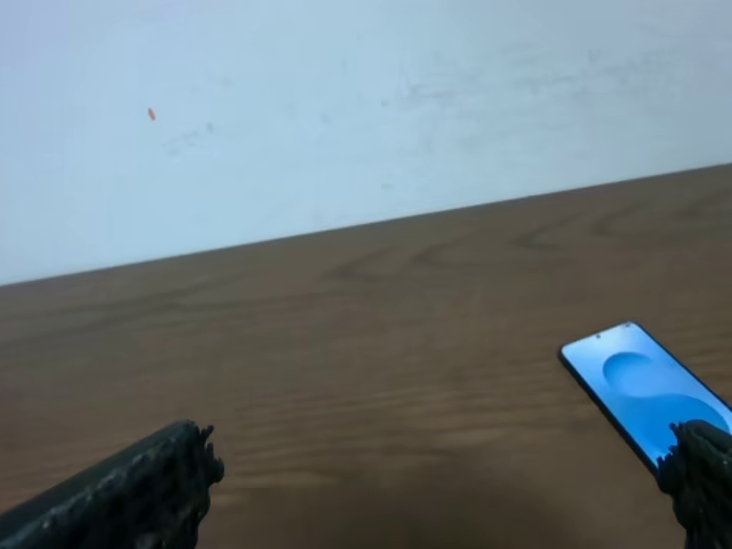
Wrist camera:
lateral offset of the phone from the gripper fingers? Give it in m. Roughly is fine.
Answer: Close to 0.15 m right.
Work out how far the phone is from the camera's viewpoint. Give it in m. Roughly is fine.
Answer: It's 0.35 m away.
